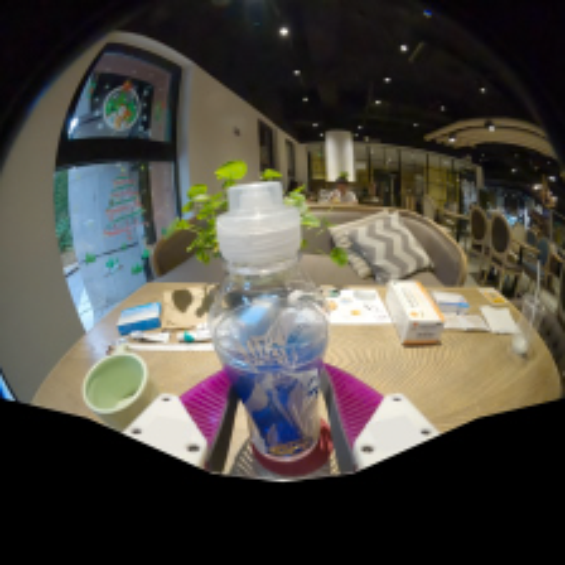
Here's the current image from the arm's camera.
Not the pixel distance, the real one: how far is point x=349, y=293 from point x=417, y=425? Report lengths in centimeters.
45.4 centimeters.
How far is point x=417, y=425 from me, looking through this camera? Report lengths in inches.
2.6 inches.
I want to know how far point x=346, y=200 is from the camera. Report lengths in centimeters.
304.7 centimeters.
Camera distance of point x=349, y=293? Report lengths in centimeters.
50.7 centimeters.
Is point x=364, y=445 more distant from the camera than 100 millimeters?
Nope.
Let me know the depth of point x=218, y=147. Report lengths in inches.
76.6 inches.
